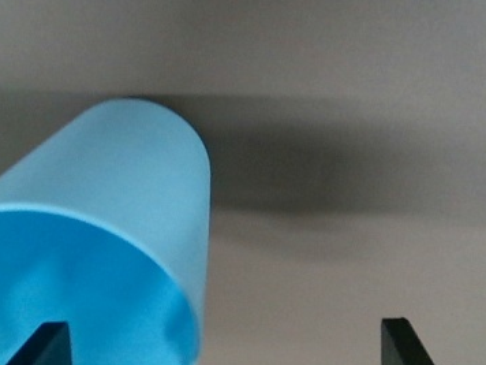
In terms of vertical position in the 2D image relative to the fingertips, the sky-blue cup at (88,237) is further up.
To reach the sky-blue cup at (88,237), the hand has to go left.
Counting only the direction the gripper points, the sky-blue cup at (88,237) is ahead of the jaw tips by 1.8 in.
